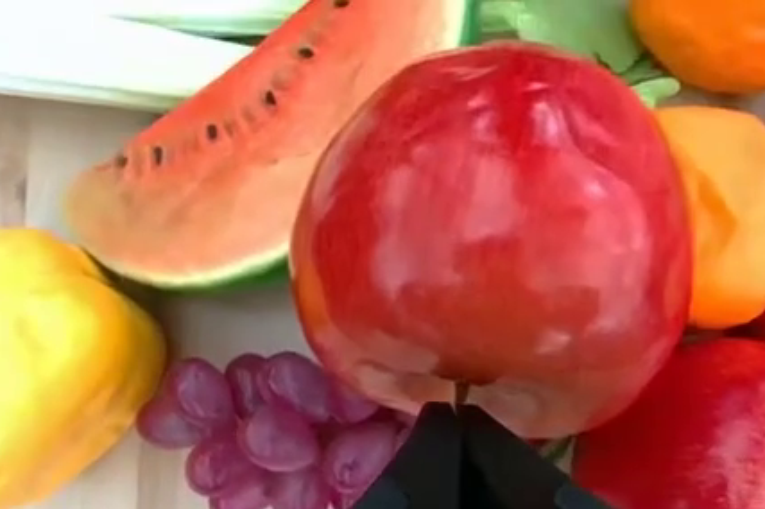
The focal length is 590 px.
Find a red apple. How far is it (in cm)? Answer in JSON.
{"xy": [491, 233], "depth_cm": 8.8}
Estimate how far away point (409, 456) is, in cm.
8.2
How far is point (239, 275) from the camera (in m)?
0.160
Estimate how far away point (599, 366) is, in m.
0.097
